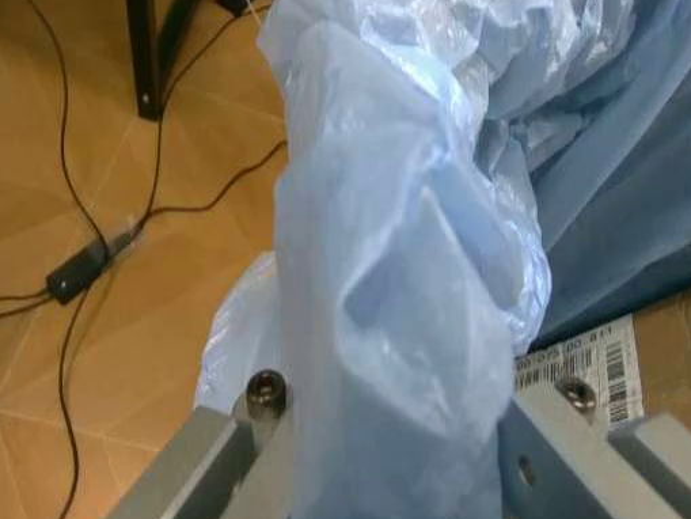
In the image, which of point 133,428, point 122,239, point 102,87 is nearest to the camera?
point 133,428

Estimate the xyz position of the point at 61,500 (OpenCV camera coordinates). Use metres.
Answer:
(-0.508, 0.325, 0.797)

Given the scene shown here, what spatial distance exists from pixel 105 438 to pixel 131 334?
169 mm

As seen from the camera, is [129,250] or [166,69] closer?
[129,250]

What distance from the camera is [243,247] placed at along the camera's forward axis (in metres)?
1.121

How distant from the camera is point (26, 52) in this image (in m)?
1.226

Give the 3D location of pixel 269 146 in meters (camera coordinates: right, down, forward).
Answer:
(-0.221, -0.248, 1.299)

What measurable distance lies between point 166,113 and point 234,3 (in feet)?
1.592

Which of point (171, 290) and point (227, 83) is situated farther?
point (227, 83)

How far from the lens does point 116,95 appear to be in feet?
4.051

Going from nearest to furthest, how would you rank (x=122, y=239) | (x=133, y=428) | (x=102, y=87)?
(x=133, y=428), (x=122, y=239), (x=102, y=87)

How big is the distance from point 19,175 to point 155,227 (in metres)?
0.324

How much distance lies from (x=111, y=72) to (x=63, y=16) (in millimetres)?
225

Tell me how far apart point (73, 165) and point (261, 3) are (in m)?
0.792

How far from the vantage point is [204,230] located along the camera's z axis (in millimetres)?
1118

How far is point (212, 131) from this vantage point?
126.8 cm

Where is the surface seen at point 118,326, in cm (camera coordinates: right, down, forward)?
(-48.8, 10.9, 95.8)

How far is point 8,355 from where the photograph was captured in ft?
2.883

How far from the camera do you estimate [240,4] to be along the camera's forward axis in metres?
1.558

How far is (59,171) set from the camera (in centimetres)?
108.7

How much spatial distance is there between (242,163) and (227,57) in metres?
0.344

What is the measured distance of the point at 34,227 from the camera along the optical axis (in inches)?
39.68
